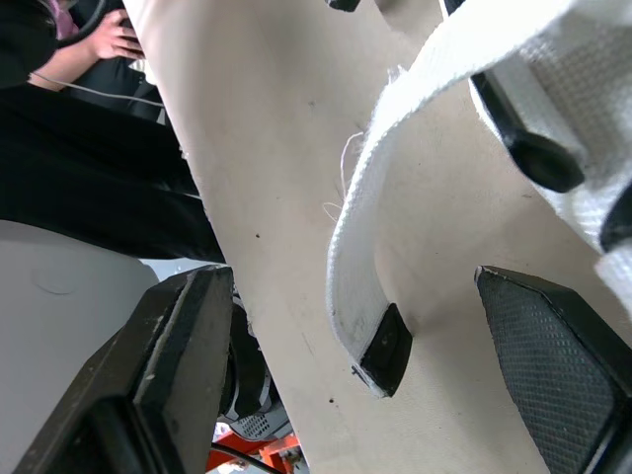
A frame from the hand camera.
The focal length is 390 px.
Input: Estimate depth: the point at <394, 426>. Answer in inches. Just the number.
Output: 4.7
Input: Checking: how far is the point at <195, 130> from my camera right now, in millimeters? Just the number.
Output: 212
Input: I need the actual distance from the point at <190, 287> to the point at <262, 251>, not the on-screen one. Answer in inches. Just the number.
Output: 3.7
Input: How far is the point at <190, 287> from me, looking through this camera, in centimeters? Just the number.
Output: 7.6
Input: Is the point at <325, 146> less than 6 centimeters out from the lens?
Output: No.
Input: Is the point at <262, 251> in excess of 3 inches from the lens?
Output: Yes.
